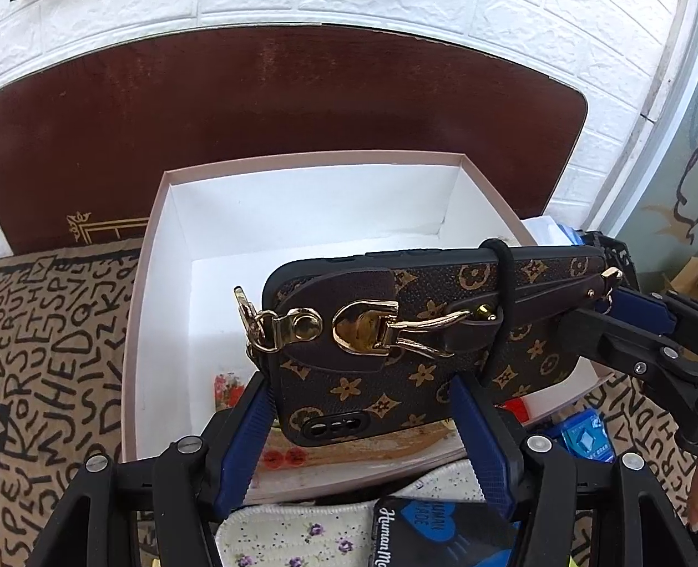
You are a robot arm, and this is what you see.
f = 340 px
<question>Tell me if the floral insole at (297, 543) is nearer to the camera than 30 cm. Answer yes or no.</question>
<answer>yes</answer>
<question>40 cm: is the open white box at (308, 160) farther than that from the camera? Answer yes or no.</question>
<answer>no</answer>
<question>Is it the blue packet at (585, 438) or the brown board at (274, 110) that's farther from the camera?</question>
<answer>brown board</answer>
<question>Can you estimate how far the point at (341, 423) is from the blue packet at (585, 438), in cm? Digits only.</question>
<answer>24.2</answer>
<question>The point at (112, 416) — depth, in cm? Digits only.</question>
<answer>23.3</answer>
<question>What's the as-the-crow-flies distance from the open white box at (308, 160) to the brown monogram phone case at (419, 343), in cm? Digits only.</question>
<answer>24.8</answer>
<question>Seen from the camera, which is farther off, the point at (406, 183) or the brown monogram phone case at (419, 343)?</question>
<answer>point at (406, 183)</answer>
